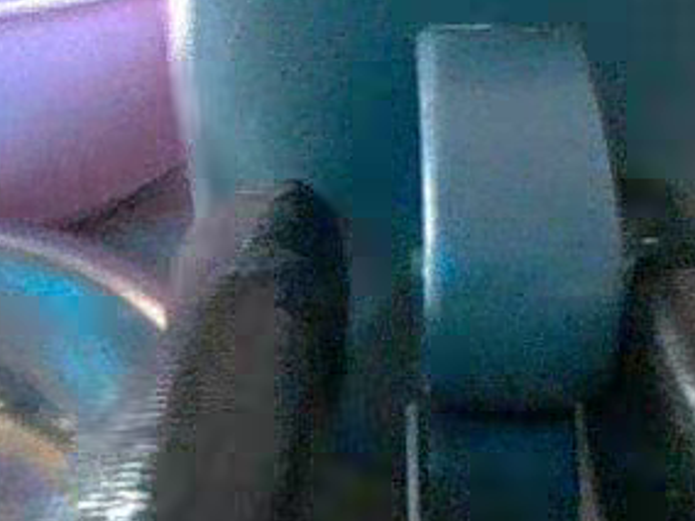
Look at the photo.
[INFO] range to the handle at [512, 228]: 0.073 m
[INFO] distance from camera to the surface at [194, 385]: 0.065 m
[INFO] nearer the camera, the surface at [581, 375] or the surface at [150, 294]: the surface at [581, 375]
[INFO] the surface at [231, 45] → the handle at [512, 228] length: 0.048 m
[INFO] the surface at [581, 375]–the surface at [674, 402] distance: 0.009 m
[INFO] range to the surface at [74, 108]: 0.175 m
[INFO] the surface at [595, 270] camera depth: 0.071 m
